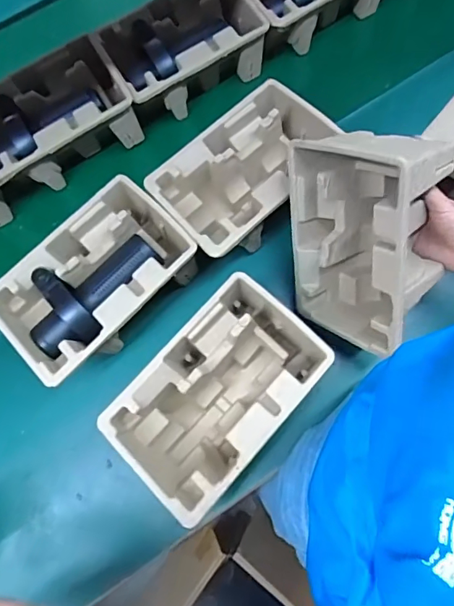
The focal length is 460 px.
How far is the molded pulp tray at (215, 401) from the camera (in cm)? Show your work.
Edges: (297, 317), (142, 481)
Actual size: about 26.4 cm
Size in pixels = sqrt((297 - 142)^2 + (481 - 317)^2) = 226 px
Depth = focal length * actual size / size in pixels = 460 * 26.4 / 226 = 53.7 cm
